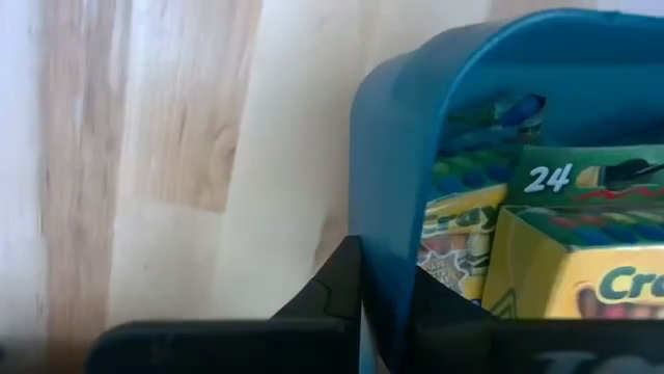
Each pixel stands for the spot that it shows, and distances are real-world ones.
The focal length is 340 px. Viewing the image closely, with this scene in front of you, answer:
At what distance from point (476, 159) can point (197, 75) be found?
0.354ft

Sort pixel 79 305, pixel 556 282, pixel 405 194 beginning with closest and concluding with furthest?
pixel 405 194 → pixel 556 282 → pixel 79 305

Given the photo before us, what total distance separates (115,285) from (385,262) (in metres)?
0.135

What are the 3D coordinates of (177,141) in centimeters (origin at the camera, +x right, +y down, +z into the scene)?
(-6.3, -1.9, 13.4)

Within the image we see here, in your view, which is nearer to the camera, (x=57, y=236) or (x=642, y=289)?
(x=642, y=289)

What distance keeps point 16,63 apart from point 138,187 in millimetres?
58

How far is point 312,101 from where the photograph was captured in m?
0.136

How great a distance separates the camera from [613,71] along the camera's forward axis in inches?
4.72

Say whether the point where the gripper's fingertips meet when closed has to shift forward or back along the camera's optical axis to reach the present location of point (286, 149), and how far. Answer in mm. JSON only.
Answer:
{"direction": "forward", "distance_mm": 31}

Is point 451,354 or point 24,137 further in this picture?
point 24,137

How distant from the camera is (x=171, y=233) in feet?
0.478

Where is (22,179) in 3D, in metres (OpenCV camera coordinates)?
(-0.123, -0.004, 0.130)

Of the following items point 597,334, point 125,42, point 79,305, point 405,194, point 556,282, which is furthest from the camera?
point 79,305

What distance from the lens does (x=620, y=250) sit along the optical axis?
9.5 cm

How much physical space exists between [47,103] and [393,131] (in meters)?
0.130

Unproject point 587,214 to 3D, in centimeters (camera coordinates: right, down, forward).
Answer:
(8.4, 0.8, 11.0)

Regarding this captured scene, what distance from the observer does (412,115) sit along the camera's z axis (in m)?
0.071

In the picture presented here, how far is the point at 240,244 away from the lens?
0.152 meters

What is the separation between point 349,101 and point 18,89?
12.2 cm

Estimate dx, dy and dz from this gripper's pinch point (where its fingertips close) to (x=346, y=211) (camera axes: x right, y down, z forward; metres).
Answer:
(-0.005, -0.009, 0.044)

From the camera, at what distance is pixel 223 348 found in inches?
1.36

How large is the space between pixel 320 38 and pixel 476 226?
0.091 metres

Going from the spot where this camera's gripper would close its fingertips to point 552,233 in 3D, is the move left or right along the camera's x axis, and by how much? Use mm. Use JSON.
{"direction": "right", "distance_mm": 56}

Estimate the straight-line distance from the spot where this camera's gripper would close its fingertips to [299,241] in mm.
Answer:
53

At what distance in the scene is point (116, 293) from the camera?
151 mm

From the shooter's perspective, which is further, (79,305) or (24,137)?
(79,305)

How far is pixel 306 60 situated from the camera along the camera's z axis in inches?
5.14
